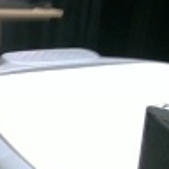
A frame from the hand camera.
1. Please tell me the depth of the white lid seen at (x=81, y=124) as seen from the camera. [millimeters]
Approximately 163 millimeters.
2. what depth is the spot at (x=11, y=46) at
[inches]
Approximately 90.8 inches.
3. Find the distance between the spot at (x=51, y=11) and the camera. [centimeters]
Approximately 172.4 centimeters.
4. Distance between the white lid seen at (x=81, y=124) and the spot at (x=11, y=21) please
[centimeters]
Approximately 217.0 centimeters.
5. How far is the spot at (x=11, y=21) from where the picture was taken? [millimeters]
Approximately 2255 millimeters.
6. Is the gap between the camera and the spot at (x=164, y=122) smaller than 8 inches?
Yes.
